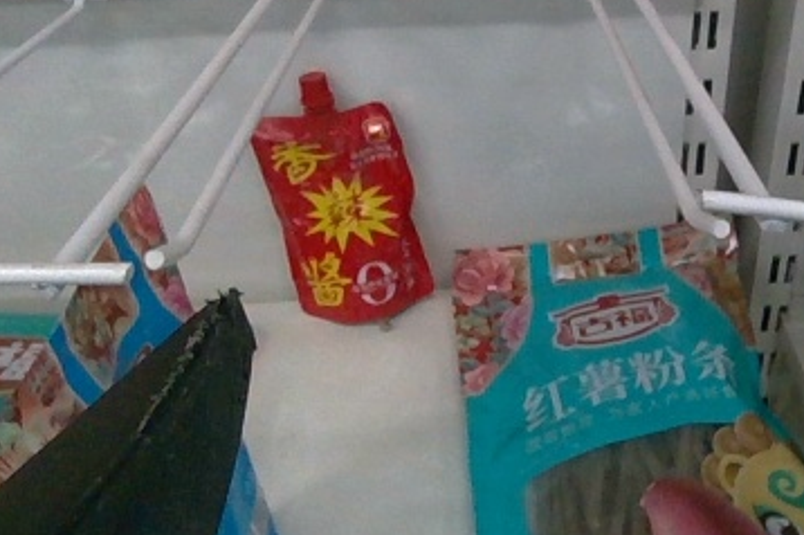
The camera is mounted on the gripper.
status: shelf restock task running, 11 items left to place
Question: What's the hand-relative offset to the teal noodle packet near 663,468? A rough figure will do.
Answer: Right by 56 mm, down by 306 mm, forward by 232 mm.

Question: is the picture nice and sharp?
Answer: no, it's fairly soft and grainy, so the small print is hard to read.

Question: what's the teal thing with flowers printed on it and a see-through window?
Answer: it's a packet of dried sweet potato noodles.

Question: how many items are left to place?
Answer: there are 11 items left to place.

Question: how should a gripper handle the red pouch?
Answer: hold it gently around the middle so the soft pouch doesn't get squeezed too hard.

